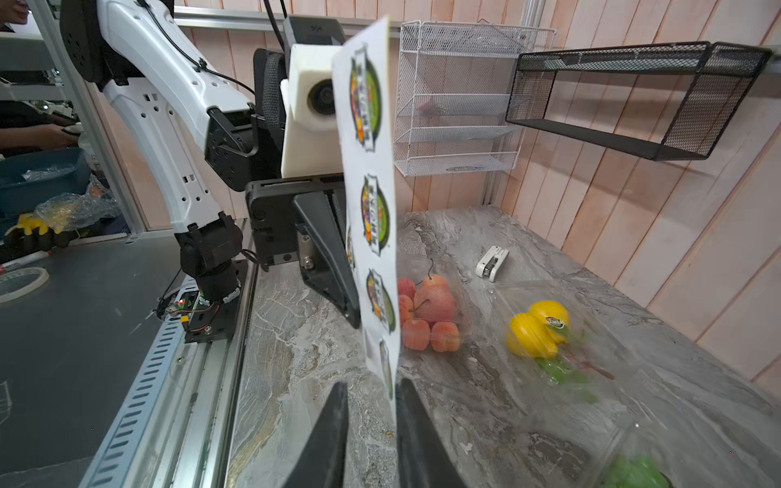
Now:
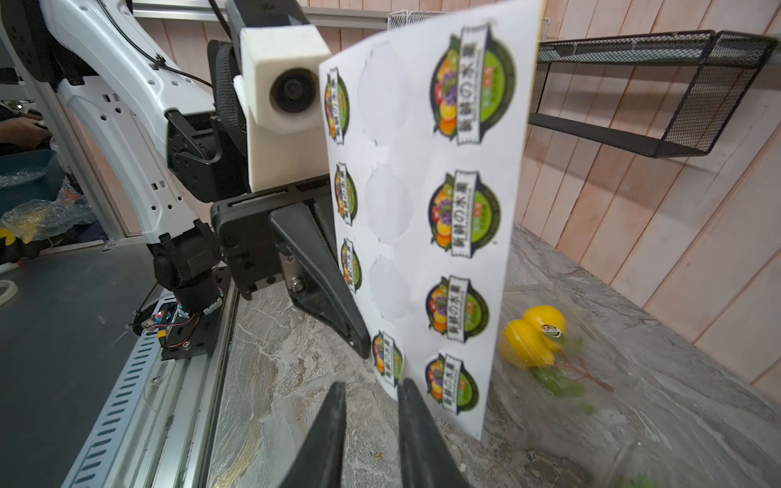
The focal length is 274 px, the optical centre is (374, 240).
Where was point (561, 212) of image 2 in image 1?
[566, 215]
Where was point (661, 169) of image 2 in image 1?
[663, 174]
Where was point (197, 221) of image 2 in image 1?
[221, 213]
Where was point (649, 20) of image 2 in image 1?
[651, 32]
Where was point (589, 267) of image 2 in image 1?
[593, 269]
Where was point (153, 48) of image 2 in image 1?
[195, 53]
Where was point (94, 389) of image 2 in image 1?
[123, 367]
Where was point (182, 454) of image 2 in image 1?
[206, 427]
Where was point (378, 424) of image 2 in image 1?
[389, 406]
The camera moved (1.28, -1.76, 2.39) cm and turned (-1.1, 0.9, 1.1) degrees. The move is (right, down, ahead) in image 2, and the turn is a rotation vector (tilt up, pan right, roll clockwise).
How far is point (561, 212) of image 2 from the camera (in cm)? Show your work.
Same point in image 1: (566, 215)
Lens distortion: small
With the camera's turn undone = (566, 215) rotated by (1.1, -0.9, -1.1) degrees = (559, 206)
Parallax in y = 206 - 212 = -6 px, too small to triangulate
Depth by eye ≈ 66.9 cm
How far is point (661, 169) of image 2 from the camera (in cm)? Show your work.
Same point in image 1: (663, 174)
Lens distortion: small
With the camera's turn undone = (663, 174) rotated by (1.1, -0.9, -1.1) degrees = (654, 164)
Parallax in x = 654 - 661 = -7 px, too small to triangulate
Depth by eye ≈ 47.8 cm
